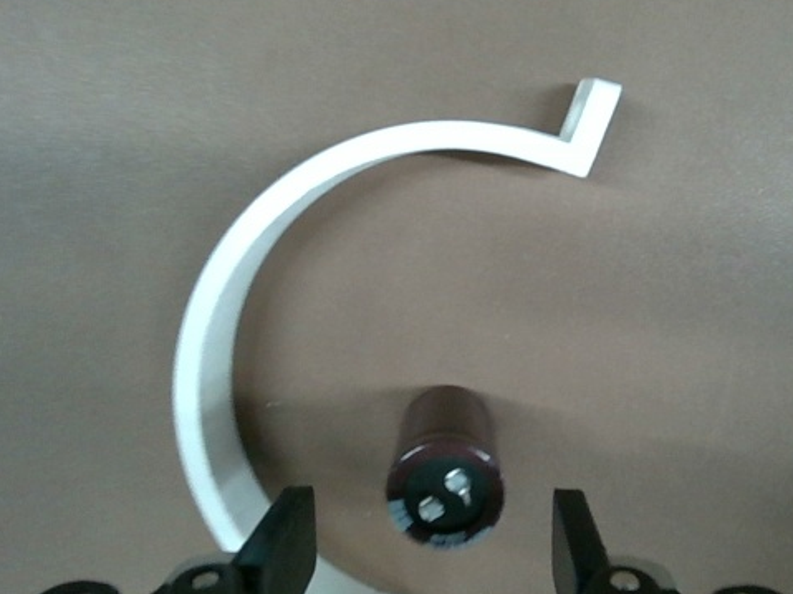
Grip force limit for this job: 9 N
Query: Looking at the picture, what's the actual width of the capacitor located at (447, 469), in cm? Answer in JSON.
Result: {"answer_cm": 2.7}
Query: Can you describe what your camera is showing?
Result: My camera shows a white curved piece with a bent end and a dark brown cylindrical capacitor on a plain brownish surface, with my black gripper fingers at the bottom edge.
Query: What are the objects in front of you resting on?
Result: A plain brownish surface
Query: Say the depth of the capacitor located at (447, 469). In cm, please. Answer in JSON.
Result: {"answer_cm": 15.3}
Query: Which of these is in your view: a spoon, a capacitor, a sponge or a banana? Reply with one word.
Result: Capacitor
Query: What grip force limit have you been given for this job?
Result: 9 N
